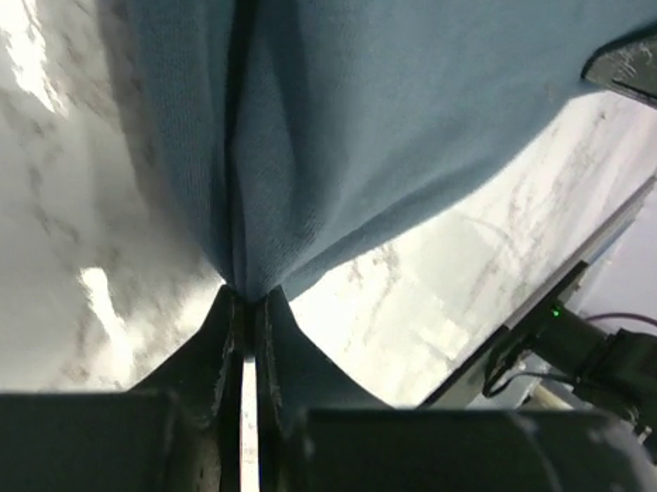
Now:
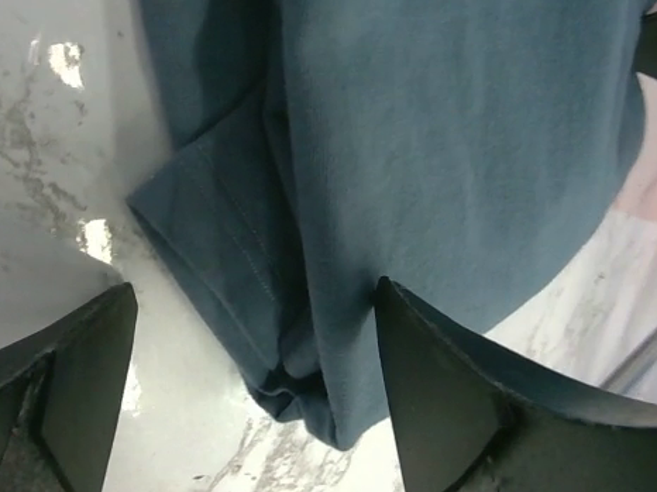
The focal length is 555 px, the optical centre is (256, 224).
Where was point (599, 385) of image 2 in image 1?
[576, 249]
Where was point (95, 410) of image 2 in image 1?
on the gripper
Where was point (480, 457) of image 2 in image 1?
on the gripper
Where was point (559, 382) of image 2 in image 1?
on the gripper
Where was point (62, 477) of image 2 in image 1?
on the gripper
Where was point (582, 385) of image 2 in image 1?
on the gripper
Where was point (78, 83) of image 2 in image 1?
out of view
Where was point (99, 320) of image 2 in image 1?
on the gripper
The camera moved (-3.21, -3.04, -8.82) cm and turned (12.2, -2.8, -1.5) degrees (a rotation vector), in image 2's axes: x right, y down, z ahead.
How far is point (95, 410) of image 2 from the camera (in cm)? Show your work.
Match in image 1: it moves with the camera, so can't triangulate
Depth ≈ 11.3 cm
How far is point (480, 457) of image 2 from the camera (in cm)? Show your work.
Match in image 1: it moves with the camera, so can't triangulate
Depth ≈ 7.7 cm
